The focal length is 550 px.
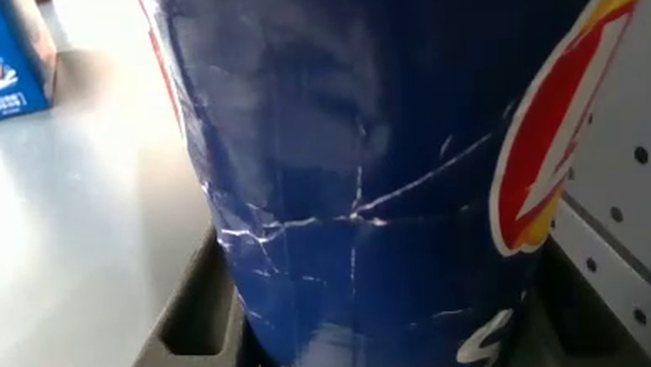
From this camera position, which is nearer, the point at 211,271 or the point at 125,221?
the point at 211,271

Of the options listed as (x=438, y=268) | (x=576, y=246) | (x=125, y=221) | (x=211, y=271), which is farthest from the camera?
(x=125, y=221)

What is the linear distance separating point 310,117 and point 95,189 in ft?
0.987

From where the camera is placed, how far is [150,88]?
406 mm

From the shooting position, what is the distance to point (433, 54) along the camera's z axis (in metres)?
0.049

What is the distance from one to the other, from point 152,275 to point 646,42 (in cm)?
22.6

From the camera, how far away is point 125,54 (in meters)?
0.453

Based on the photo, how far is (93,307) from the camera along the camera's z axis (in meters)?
0.258

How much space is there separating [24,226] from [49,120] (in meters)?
0.106

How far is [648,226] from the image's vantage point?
18.1 cm

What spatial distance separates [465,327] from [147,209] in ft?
0.843

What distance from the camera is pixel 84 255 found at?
0.936 ft

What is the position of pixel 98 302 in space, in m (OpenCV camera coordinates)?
(-0.108, 0.057, 0.260)

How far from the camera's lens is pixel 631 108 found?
0.579 ft

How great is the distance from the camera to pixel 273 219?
0.065 meters

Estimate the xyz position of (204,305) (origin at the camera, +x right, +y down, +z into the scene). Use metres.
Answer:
(-0.021, 0.021, 0.093)

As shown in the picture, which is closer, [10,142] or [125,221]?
[125,221]

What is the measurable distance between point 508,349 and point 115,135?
0.324m

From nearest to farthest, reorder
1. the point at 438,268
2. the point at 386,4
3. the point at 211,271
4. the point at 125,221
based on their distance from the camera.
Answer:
the point at 386,4 < the point at 438,268 < the point at 211,271 < the point at 125,221

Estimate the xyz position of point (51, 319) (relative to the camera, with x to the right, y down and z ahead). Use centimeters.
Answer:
(-12.8, 6.4, 25.6)

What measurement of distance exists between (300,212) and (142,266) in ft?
0.756

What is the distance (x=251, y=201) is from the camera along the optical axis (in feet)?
0.212

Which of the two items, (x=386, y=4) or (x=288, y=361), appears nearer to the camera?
(x=386, y=4)
